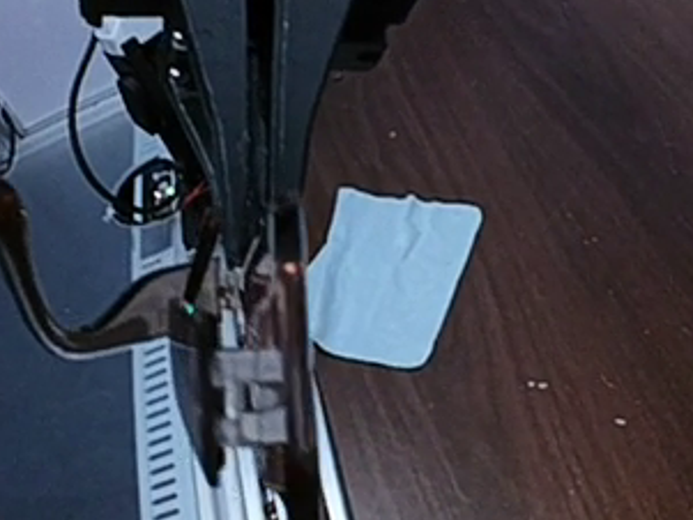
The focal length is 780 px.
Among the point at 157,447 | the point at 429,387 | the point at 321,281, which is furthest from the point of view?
the point at 321,281

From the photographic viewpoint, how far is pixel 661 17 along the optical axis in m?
0.612

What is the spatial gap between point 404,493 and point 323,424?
2.81 inches

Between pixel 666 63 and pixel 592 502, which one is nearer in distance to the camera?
pixel 592 502

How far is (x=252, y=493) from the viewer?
1.454 ft

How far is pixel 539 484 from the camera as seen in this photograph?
39.1 centimetres

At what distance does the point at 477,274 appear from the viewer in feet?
1.630

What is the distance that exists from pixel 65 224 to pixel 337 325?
317mm

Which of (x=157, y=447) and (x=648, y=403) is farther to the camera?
(x=157, y=447)

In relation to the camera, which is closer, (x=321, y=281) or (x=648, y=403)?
(x=648, y=403)

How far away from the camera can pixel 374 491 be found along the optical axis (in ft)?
1.380

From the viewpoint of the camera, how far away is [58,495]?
1.593 feet

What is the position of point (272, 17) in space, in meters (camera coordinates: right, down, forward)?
(-0.020, -0.063, 0.196)

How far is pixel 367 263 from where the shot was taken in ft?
1.751

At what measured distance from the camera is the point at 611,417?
1.314ft

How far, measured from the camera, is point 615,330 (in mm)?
436

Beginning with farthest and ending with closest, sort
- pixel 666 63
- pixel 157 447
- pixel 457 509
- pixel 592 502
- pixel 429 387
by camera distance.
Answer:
pixel 666 63 → pixel 157 447 → pixel 429 387 → pixel 457 509 → pixel 592 502

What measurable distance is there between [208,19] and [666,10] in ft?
1.818

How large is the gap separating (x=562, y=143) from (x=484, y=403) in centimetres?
21.7

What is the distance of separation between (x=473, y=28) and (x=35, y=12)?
44.4 cm

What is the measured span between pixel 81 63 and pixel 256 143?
24.18 inches

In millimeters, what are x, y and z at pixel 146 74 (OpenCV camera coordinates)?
(-147, -133, 545)

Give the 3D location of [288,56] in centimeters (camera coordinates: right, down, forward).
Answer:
(-1.5, -5.0, 18.9)
